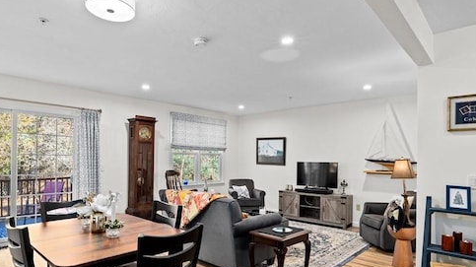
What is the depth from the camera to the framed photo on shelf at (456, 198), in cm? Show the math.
Opposite edges: (458, 185), (458, 210)
True size across the view ≈ 21.7 cm
Size in pixels = 210 - 185 = 25 px
Focal length ≈ 300 px
Distance = focal length × true size / size in pixels = 300 × 21.7 / 25 = 260.4 cm
